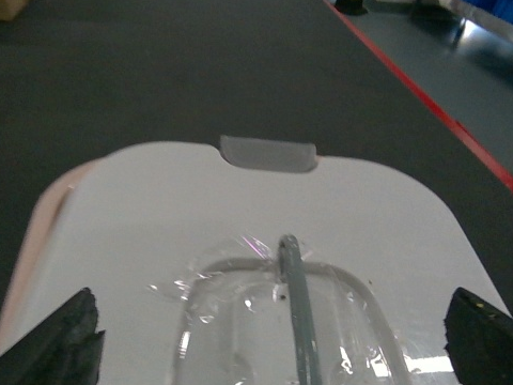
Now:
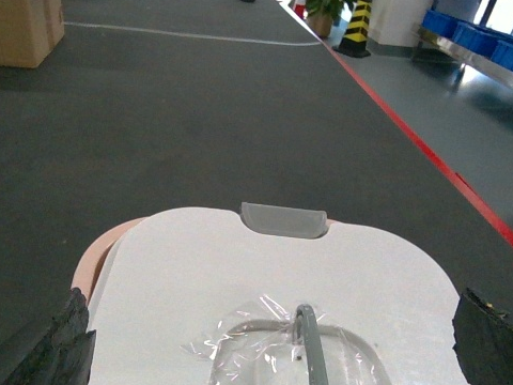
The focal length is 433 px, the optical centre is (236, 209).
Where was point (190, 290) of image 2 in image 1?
[161, 228]
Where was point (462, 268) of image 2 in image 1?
[462, 217]
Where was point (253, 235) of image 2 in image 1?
[233, 170]
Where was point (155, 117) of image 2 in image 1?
[138, 69]
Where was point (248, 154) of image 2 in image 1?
[237, 105]
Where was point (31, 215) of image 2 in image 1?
[5, 170]
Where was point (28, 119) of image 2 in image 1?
[2, 73]
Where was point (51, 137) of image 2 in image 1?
[27, 91]
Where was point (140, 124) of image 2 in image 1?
[122, 76]
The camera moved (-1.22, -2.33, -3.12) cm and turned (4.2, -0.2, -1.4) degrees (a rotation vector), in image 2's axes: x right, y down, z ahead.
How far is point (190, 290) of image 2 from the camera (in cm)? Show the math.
Same point in image 1: (161, 228)
Lens distortion: small
With the camera's turn undone = (161, 228) rotated by (-4.2, 0.2, 1.4) degrees = (161, 258)
Parallax in y = 258 - 290 = -32 px
Pixels from centre = 258 - 209 = 49 px
Depth = (focal length · move down - pixels from centre · move ahead) / parallax = (433 · (-2.33) - 49 · (-3.12)) / (-32) = (-1008.89 - (-152.88)) / (-32) = -856.01 / (-32) = 26.8 cm
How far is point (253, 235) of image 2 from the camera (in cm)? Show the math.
Same point in image 1: (233, 170)
Lens distortion: small
With the camera's turn undone = (233, 170) rotated by (-4.2, 0.2, 1.4) degrees = (235, 202)
Parallax in y = 202 - 235 = -33 px
Pixels from centre = 202 - 209 = -7 px
Depth = (focal length · move down - pixels from centre · move ahead) / parallax = (433 · (-2.33) - (-7) · (-3.12)) / (-33) = (-1008.89 - 21.84) / (-33) = -1030.73 / (-33) = 31.2 cm
